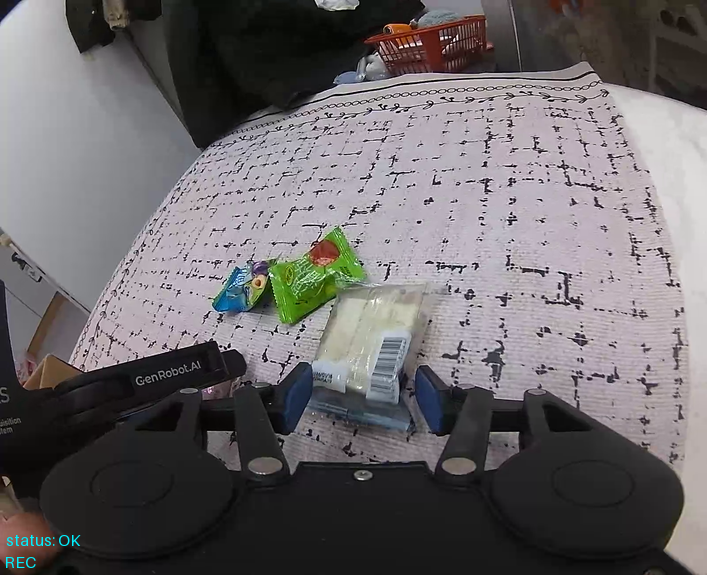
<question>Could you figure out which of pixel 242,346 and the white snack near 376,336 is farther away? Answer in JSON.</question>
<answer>{"value": "pixel 242,346"}</answer>
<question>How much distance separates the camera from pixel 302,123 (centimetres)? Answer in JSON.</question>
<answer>{"value_cm": 39.7}</answer>
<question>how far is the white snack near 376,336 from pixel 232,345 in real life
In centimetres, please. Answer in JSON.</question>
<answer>{"value_cm": 14.3}</answer>
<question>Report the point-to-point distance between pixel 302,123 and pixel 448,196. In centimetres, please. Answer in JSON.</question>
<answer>{"value_cm": 26.8}</answer>
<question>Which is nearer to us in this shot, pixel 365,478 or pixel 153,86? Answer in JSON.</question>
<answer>{"value": "pixel 365,478"}</answer>
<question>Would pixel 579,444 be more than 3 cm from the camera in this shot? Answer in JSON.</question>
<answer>{"value": true}</answer>
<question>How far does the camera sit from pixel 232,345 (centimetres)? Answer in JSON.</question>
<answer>{"value_cm": 23.5}</answer>
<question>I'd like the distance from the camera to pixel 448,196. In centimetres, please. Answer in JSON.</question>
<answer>{"value_cm": 23.1}</answer>
